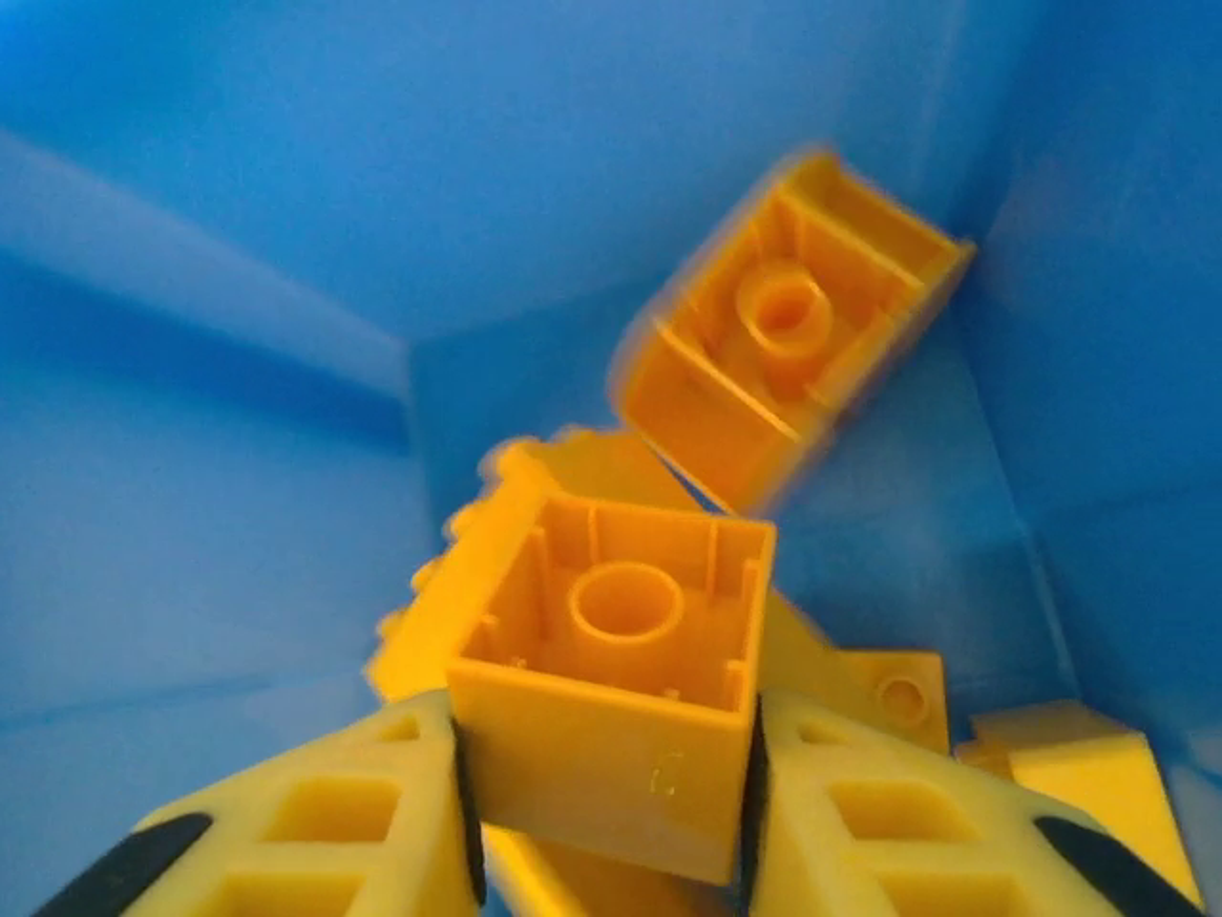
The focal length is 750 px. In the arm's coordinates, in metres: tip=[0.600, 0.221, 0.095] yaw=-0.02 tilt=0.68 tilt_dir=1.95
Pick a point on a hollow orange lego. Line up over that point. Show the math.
Hollow orange lego: pixel (611, 698)
Spot straight below the gripper: (621, 733)
Gap right in the image ≈ 0.006 m
Gap up in the image ≈ 0.008 m
Image right, in the arm's axes = (cos(yaw), sin(yaw)) = (cos(-0.02), sin(-0.02)) = (1.000, -0.020)
Image up, in the arm's axes = (-sin(yaw), cos(yaw)) = (0.020, 1.000)
Move = gap right × image right + gap up × image up = 0.006 × (1.000, -0.020) + 0.008 × (0.020, 1.000) = (0.006, 0.008) m
Target = tip + move = (0.600, 0.221) + (0.006, 0.008) = (0.606, 0.229) m
Length of the move = √(0.006² + 0.008²) = 0.010 m
Lined up to begin with (within 0.02 m)? 0.010 < 0.02, so yes
